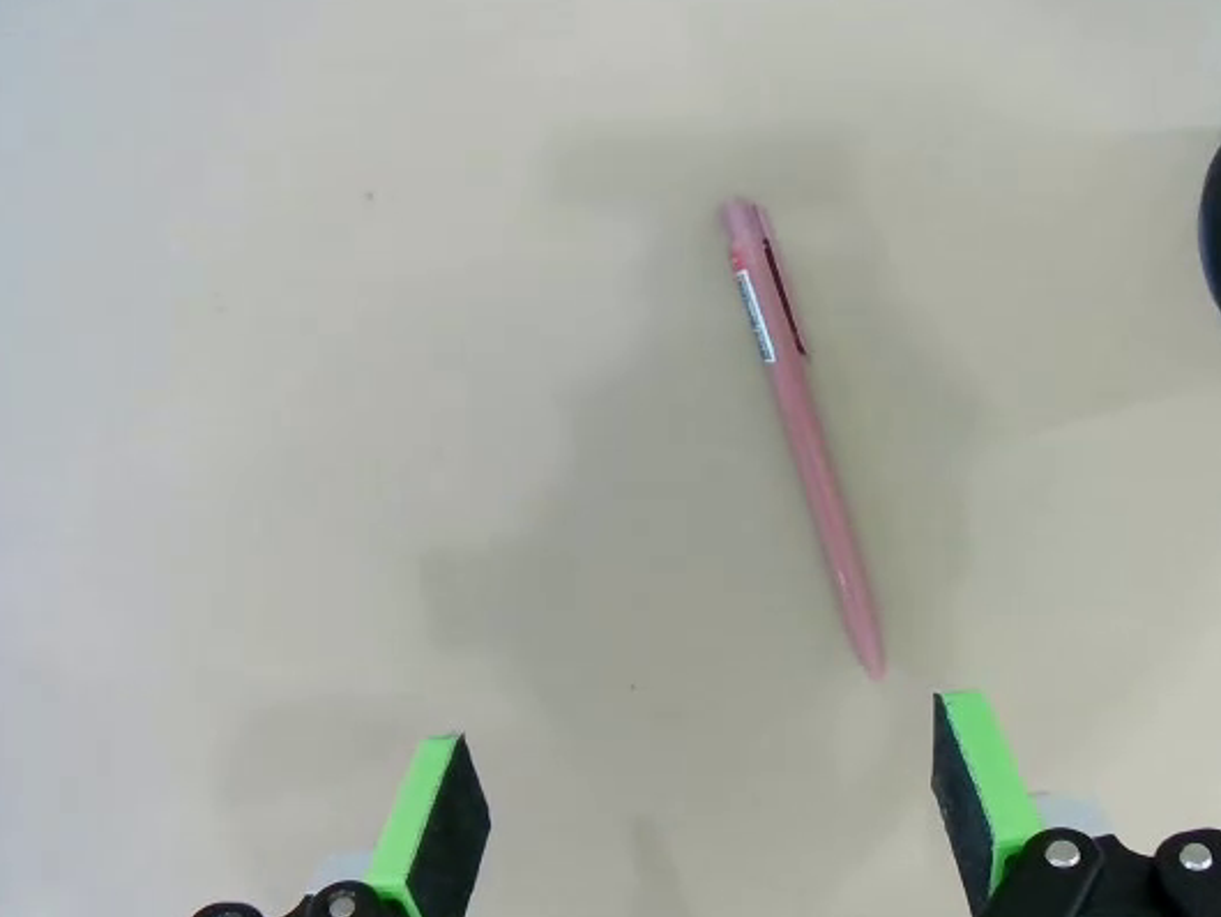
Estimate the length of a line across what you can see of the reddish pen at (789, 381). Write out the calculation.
Real size ≈ 14.5 cm
Edge pixels: (735, 198), (878, 675)
Apparent size = √((878 − 735)² + (675 − 198)²) = 498 px
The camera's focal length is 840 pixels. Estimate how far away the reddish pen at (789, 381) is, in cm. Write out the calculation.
Depth = focal length × real size / apparent size = 840 × 14.5 / 498 = 24.5 cm
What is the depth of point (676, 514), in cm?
23.7
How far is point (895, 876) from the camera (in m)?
0.267
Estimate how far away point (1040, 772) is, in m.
0.258
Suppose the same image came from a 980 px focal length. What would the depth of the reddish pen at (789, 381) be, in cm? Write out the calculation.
Depth = focal length × real size / apparent size = 980 × 14.5 / 498 = 28.5 cm
